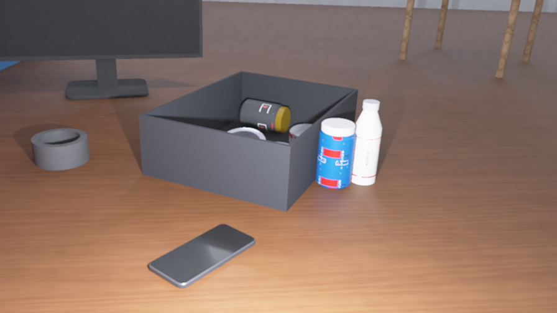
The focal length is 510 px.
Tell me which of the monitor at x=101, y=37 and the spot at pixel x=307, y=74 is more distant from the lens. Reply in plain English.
The spot at pixel x=307, y=74 is further.
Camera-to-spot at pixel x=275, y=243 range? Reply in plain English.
I'd estimate 2.6 feet.
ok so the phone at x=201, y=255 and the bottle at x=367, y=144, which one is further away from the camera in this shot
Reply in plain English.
The bottle, I'd say.
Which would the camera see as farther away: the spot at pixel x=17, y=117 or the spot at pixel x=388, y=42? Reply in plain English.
That would be the spot at pixel x=388, y=42.
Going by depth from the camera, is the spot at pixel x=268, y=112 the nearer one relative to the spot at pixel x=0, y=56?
yep
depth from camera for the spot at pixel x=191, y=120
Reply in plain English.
It's roughly 3.6 feet from the lens.
